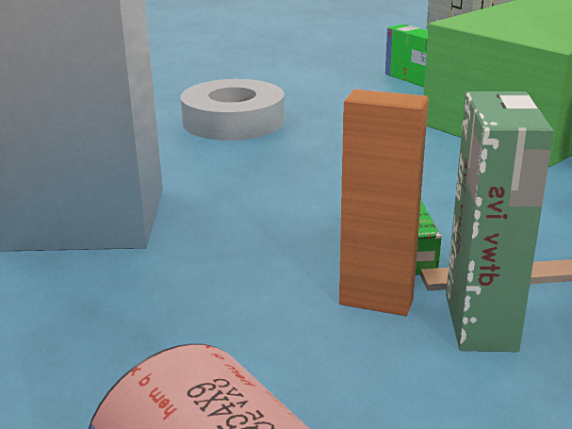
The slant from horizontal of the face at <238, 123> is 90°.
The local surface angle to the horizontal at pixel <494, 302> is 90°.
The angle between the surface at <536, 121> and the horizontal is 0°.
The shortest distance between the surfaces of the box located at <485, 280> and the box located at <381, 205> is 1.4 cm.
